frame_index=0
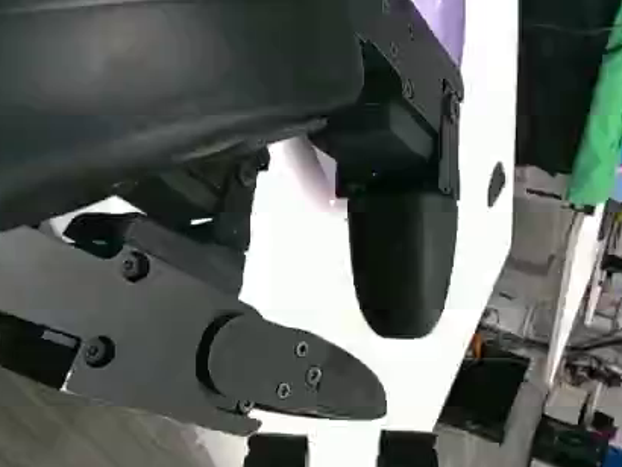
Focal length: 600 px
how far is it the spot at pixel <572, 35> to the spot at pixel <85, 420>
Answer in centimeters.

107.4 cm

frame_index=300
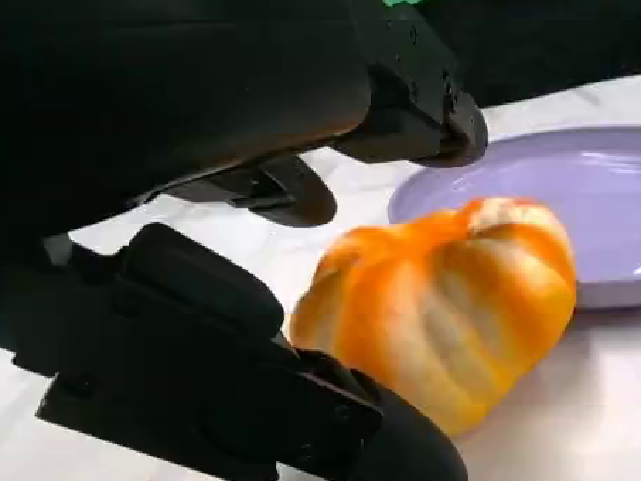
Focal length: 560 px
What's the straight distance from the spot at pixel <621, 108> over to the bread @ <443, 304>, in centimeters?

40.6 cm

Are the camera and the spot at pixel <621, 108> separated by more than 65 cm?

No

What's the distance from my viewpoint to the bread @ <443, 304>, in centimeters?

15.8 cm

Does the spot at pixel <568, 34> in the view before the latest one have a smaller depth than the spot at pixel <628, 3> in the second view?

No

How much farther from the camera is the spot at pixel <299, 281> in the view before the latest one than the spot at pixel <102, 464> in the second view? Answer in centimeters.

14.7 cm

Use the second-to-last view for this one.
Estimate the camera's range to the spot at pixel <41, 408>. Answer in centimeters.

105.6 cm

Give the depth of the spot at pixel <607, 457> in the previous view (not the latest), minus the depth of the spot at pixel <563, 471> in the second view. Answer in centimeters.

414.0 cm

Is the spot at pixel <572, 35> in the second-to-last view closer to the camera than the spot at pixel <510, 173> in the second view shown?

No

